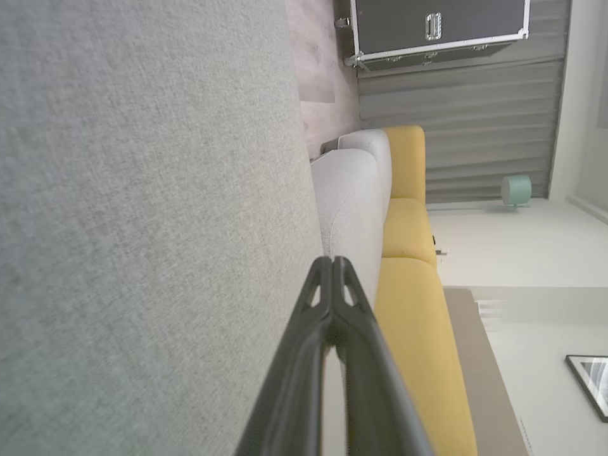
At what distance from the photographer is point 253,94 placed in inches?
9.06

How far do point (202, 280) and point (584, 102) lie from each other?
13.280 ft

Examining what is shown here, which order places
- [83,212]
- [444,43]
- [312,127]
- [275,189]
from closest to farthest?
[83,212] < [275,189] < [312,127] < [444,43]

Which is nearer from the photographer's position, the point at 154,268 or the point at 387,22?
the point at 154,268

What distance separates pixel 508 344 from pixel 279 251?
201.5 cm

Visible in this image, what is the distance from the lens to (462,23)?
2.015 m

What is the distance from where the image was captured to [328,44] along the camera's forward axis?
2.054 metres

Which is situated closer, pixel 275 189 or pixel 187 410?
pixel 187 410

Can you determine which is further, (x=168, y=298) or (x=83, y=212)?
(x=168, y=298)

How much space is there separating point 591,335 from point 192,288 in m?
2.374

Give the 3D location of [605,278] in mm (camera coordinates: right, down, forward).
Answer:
(1856, 312, 1694)

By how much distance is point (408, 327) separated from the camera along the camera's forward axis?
114.9 cm

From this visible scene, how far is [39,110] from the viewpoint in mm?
100

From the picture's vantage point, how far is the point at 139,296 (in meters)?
0.130

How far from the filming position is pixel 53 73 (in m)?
0.104

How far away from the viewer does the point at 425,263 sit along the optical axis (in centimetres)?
165.3

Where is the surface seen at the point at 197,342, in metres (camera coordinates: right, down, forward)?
(-0.054, 0.059, 0.159)

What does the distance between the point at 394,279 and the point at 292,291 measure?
4.323ft

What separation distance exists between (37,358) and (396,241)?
1902 mm

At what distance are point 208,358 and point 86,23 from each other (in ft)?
0.503

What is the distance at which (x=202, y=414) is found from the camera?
0.526 ft

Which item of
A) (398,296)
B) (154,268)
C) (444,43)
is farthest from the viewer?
(444,43)

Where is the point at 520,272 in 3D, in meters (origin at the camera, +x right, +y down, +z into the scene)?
(1.432, 0.294, 1.908)
